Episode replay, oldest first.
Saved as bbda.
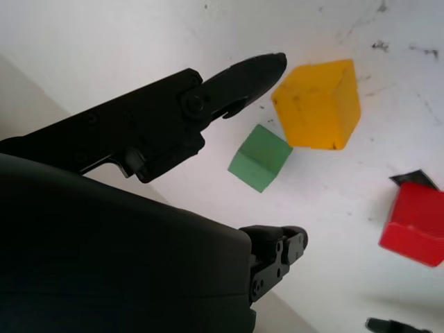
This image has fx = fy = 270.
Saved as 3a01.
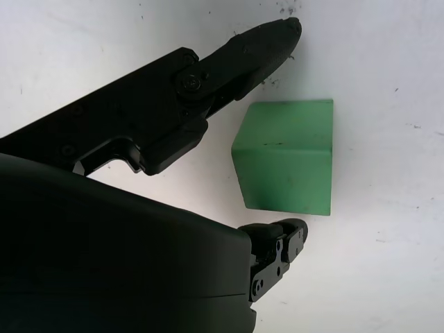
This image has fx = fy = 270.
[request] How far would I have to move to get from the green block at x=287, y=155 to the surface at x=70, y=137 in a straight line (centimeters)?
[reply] About 9.4 centimeters.
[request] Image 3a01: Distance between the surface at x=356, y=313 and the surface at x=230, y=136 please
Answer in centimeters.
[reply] About 29.3 centimeters.
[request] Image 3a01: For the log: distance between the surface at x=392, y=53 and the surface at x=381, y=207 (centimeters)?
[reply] About 11.5 centimeters.
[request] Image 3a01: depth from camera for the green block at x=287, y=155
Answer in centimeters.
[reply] About 13.4 centimeters.
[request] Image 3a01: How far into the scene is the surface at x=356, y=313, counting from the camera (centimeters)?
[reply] About 33.6 centimeters.
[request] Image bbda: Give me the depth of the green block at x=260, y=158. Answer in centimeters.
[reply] About 28.9 centimeters.
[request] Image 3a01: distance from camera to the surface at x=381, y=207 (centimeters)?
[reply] About 20.1 centimeters.
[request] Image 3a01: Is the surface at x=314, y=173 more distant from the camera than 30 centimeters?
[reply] No.
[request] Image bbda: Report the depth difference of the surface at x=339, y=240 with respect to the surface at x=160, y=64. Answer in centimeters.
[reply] About 5.9 centimeters.
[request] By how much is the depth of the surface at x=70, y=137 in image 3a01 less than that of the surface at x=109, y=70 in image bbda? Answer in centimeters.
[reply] 33.3 centimeters.
